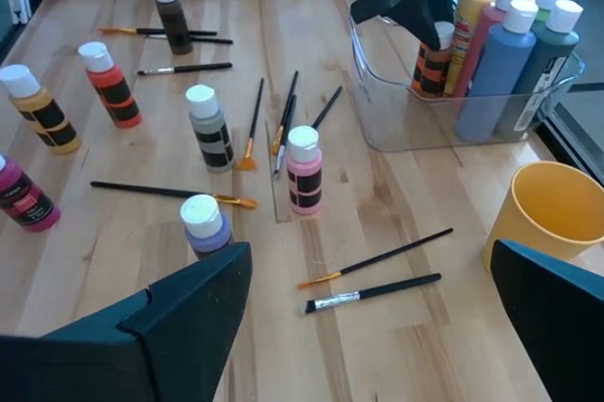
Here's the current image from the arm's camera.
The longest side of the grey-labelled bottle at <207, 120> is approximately 100 mm.
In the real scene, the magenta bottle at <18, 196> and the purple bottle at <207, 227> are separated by 201 mm, point to point.
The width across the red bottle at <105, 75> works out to 33 mm.
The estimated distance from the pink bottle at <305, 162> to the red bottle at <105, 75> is 261 mm.
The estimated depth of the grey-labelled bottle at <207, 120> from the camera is 362 mm.
